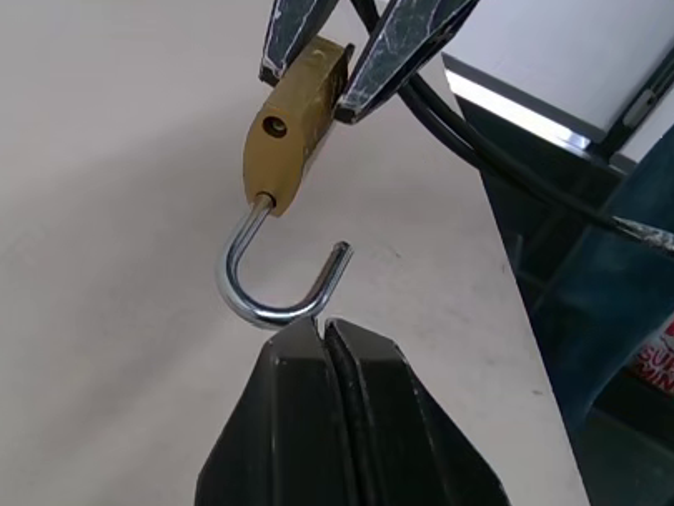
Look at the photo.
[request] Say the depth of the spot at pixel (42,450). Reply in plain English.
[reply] Measured from the camera, the spot at pixel (42,450) is 185 millimeters away.
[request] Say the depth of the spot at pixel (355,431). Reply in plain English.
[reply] Measured from the camera, the spot at pixel (355,431) is 69 millimeters away.
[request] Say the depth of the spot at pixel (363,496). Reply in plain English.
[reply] Measured from the camera, the spot at pixel (363,496) is 63 millimeters away.
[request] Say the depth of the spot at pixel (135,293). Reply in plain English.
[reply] Measured from the camera, the spot at pixel (135,293) is 249 millimeters away.
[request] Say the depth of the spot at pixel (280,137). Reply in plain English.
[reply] Measured from the camera, the spot at pixel (280,137) is 110 millimeters away.
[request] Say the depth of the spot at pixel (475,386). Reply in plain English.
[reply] Measured from the camera, the spot at pixel (475,386) is 286 millimeters away.
